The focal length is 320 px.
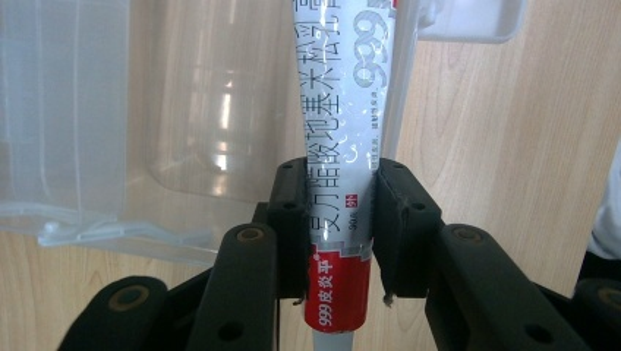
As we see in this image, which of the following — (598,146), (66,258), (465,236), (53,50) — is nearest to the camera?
(465,236)

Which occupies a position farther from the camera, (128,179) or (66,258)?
(66,258)

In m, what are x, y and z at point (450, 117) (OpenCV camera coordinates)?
(0.103, -0.043, 0.235)

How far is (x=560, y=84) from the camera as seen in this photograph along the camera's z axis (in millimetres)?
223

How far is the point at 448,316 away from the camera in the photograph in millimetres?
68

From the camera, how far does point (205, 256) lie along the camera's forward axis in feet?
0.911

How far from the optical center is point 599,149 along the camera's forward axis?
22.9 centimetres

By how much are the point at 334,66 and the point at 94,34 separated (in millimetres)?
258

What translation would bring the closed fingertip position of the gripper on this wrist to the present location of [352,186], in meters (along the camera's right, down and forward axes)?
(0.002, -0.004, -0.022)

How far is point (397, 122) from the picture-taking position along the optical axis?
0.238 m

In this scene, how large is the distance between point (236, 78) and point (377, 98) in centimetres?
18.3

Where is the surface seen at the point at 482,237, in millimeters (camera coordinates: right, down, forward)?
(39, 14, 72)

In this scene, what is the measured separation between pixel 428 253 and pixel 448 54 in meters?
0.195

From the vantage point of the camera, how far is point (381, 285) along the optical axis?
0.872 feet

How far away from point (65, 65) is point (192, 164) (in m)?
0.131

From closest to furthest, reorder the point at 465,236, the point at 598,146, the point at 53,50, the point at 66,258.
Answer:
the point at 465,236, the point at 598,146, the point at 53,50, the point at 66,258

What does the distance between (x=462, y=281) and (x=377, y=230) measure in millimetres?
35

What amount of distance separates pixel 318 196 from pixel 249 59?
18.3cm

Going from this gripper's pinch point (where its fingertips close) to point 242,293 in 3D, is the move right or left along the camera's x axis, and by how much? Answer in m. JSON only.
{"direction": "left", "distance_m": 0.022}

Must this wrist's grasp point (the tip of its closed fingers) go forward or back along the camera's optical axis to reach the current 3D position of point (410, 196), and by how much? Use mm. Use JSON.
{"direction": "back", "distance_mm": 32}

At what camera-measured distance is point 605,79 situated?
220 mm

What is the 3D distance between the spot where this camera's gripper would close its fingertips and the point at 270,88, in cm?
15.5

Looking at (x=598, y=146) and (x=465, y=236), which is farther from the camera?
(x=598, y=146)

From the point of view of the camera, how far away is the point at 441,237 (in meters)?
0.072

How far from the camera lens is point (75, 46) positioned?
0.253 metres

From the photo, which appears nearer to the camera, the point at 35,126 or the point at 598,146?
the point at 598,146

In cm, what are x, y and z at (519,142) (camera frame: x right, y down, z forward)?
(15.4, -2.5, 23.3)
